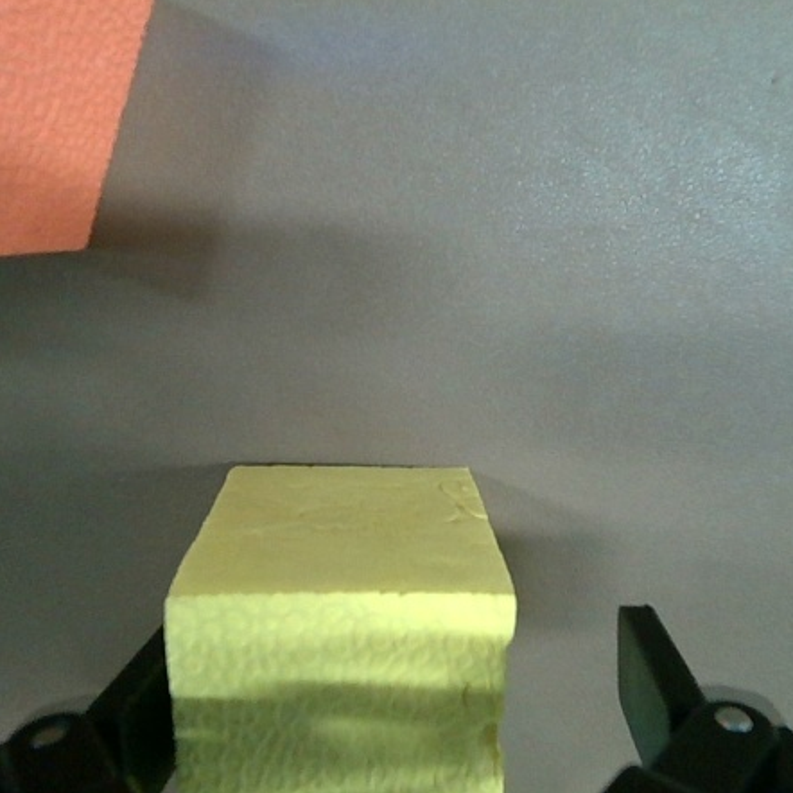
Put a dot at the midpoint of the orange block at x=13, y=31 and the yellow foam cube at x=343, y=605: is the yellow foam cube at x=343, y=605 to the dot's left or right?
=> right
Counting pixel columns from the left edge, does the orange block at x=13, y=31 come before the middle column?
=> yes
